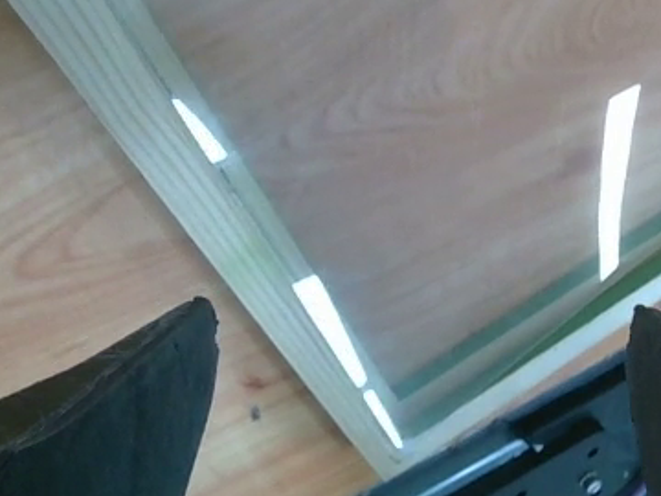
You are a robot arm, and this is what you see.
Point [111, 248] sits 0.216 m from the camera.
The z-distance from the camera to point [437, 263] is 0.265 m.
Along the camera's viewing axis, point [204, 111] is 0.202 m out.
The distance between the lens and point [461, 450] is 0.341 m.
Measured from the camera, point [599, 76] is 0.242 m away.
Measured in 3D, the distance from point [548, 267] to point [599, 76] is 0.077 m.
